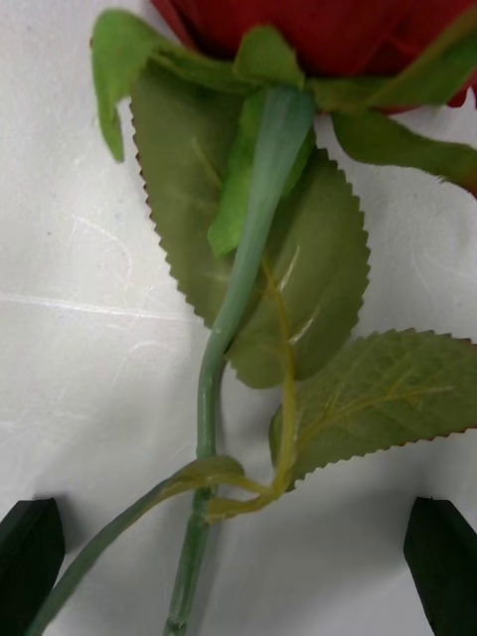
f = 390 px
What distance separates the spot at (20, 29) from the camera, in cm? 8.5 centimeters
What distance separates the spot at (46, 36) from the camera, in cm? 8.5 centimeters
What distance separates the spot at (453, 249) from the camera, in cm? 9.2 centimeters
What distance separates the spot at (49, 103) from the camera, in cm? 8.7 centimeters
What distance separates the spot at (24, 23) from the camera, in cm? 8.5 centimeters
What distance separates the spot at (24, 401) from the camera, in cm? 9.8 centimeters
